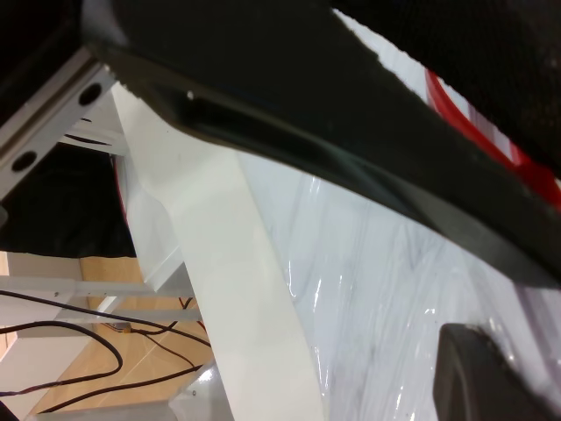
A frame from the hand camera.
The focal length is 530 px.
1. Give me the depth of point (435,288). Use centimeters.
25.9 cm
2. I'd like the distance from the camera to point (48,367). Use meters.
2.247 m
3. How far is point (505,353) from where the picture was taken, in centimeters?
23.0 cm
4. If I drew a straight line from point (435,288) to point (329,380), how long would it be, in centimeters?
8.7 cm
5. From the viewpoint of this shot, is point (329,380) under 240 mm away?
no
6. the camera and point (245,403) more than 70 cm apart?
no
